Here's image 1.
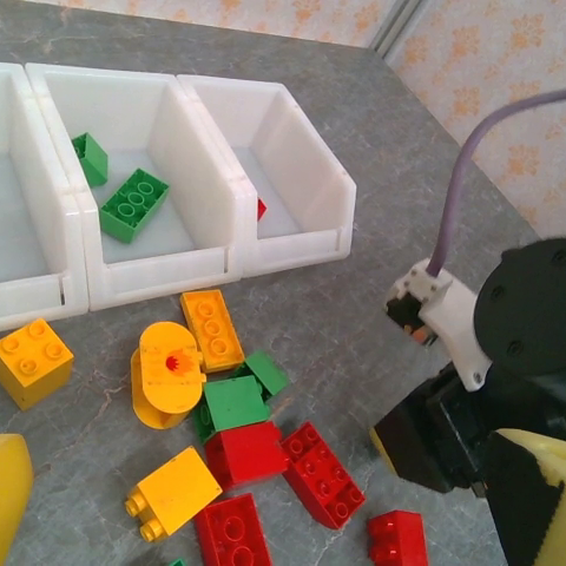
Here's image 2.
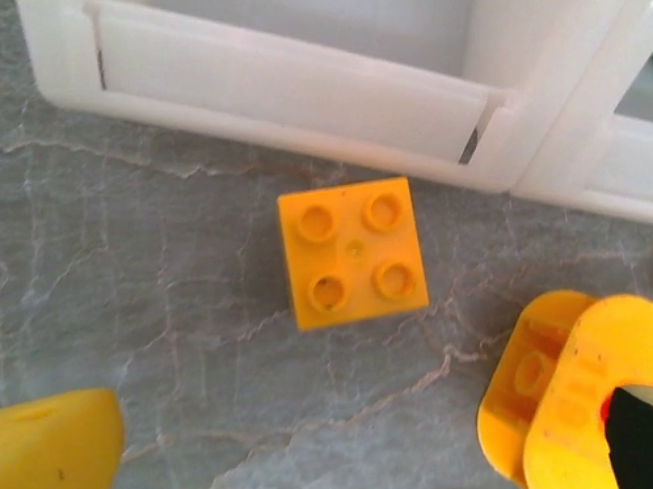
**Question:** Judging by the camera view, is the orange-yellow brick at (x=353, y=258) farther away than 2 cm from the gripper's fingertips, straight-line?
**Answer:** yes

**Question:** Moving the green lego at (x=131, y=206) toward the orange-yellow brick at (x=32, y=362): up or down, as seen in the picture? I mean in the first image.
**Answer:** down

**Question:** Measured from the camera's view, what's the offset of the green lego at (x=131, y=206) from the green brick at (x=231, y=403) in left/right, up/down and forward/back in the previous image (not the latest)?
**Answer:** left: 8.1 cm, then up: 13.8 cm, then forward: 6.6 cm

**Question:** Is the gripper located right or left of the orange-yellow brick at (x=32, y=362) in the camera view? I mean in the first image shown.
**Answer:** right

